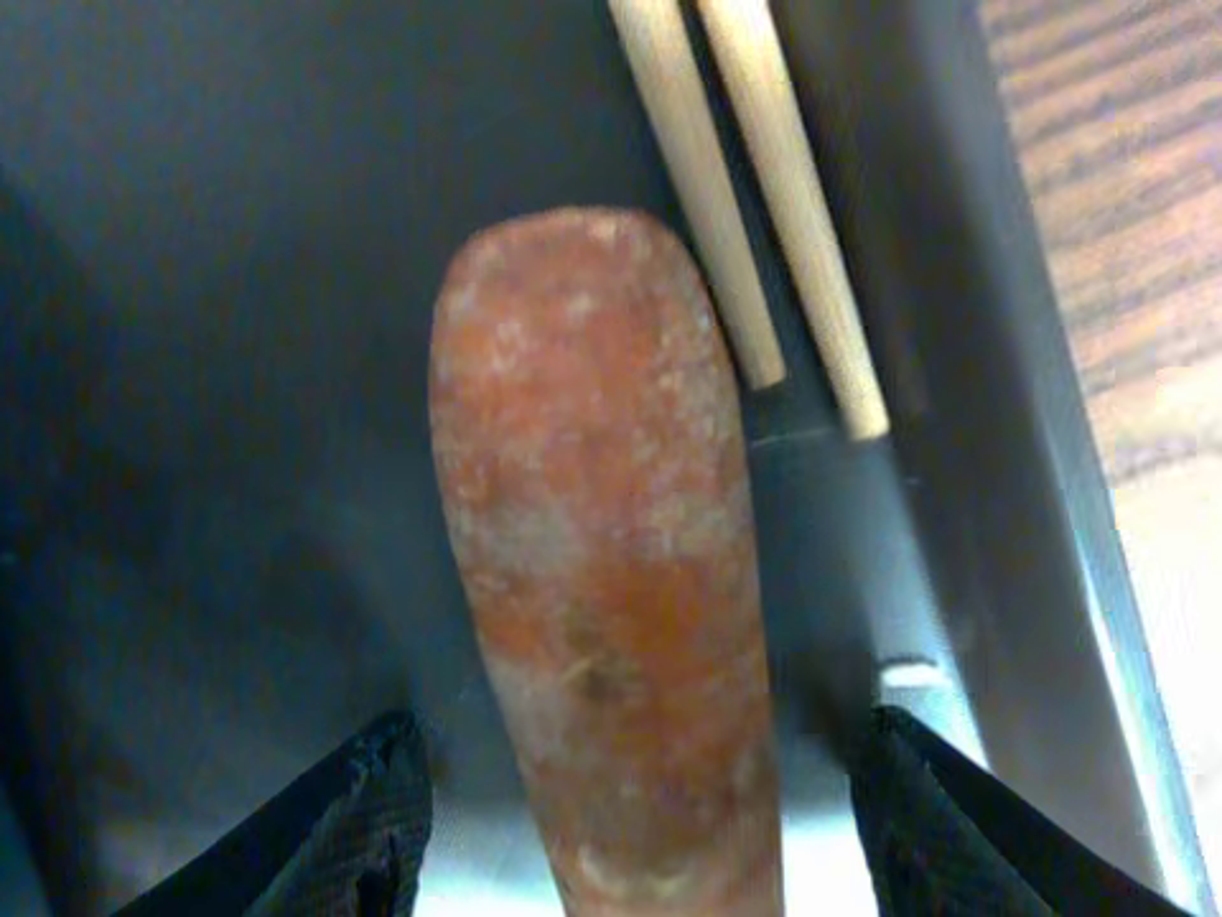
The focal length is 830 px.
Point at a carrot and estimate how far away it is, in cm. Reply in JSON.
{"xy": [604, 561], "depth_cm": 6.4}
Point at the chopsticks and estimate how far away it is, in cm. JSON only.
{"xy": [790, 202], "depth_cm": 8.2}
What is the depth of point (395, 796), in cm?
8.5
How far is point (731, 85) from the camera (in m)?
0.080
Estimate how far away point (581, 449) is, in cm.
6.2
